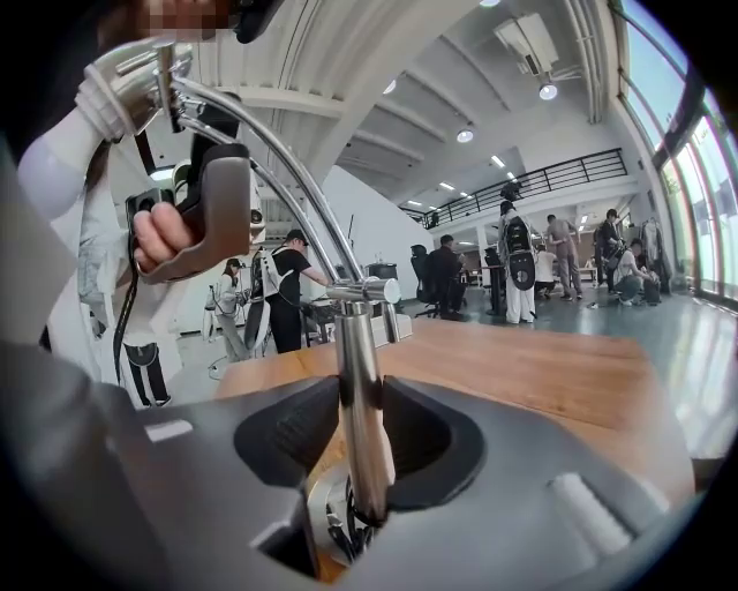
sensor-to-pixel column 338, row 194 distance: 3.21 metres
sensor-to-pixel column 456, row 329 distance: 0.69 metres
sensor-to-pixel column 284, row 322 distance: 1.48 metres
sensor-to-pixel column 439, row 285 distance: 2.39 metres
